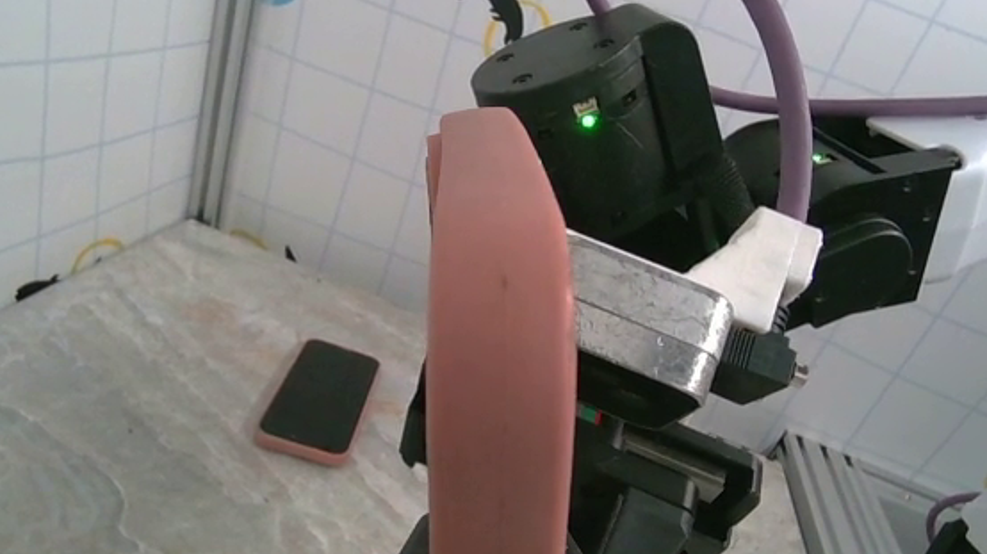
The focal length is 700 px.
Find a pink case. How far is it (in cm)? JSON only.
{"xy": [503, 314], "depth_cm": 5.6}
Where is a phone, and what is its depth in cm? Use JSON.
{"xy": [312, 417], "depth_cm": 54.7}
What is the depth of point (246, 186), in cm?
82.7
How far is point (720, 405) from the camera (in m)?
0.797
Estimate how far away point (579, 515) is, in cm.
19.6
